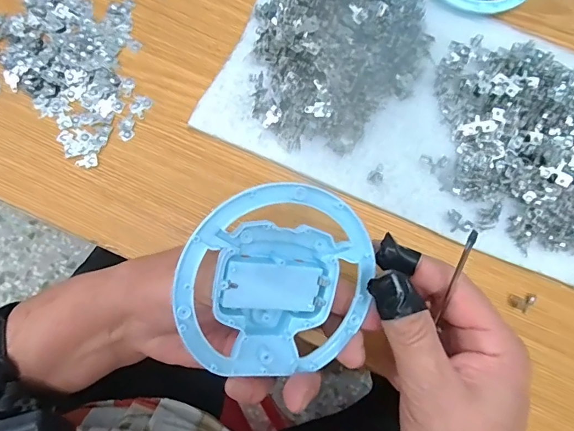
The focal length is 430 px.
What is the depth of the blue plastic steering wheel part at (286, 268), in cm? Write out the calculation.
Endpoints: (174, 274), (375, 274)
Physical size ≈ 10.3 cm
Size in the image = 375 - 174 = 201 px
Depth = focal length * physical size / size in the image = 430 * 10.3 / 201 = 22.0 cm
